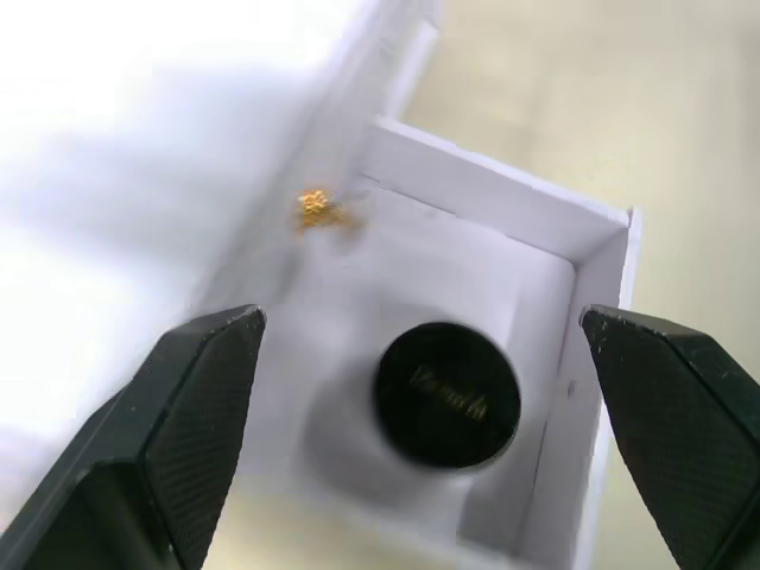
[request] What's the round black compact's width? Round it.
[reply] ~5 cm
